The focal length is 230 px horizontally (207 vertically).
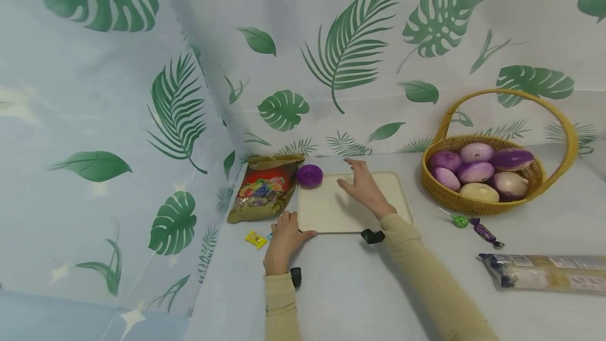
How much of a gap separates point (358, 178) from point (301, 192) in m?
0.213

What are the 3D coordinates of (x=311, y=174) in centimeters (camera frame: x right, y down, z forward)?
(5.2, 1.3, 67.1)

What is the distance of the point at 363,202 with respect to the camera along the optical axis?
51.7cm

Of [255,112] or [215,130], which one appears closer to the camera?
[215,130]

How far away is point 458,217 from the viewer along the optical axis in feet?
1.802

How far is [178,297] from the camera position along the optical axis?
48.5 centimetres

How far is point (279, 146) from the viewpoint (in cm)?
77.4

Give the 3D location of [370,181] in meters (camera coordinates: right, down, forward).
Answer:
(0.188, 0.030, 0.559)

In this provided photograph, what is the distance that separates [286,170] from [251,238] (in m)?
0.244

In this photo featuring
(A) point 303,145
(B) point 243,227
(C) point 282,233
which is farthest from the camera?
(A) point 303,145

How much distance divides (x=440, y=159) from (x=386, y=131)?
16.9 centimetres

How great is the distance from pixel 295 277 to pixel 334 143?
1.505 feet

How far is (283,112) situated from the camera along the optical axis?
65.2cm

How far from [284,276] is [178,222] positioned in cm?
24.6

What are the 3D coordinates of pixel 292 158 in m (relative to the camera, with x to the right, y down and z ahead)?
(-0.003, -0.044, 0.754)

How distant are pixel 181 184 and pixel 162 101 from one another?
18.0 cm

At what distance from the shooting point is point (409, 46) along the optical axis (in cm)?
46.0

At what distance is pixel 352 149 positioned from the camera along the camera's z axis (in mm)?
768

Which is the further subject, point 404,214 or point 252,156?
point 252,156

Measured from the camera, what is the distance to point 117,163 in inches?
13.03

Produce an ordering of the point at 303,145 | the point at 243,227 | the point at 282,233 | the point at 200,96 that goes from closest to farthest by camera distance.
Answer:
the point at 200,96
the point at 282,233
the point at 243,227
the point at 303,145

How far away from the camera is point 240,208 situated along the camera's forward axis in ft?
2.176

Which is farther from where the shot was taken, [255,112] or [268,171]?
[268,171]
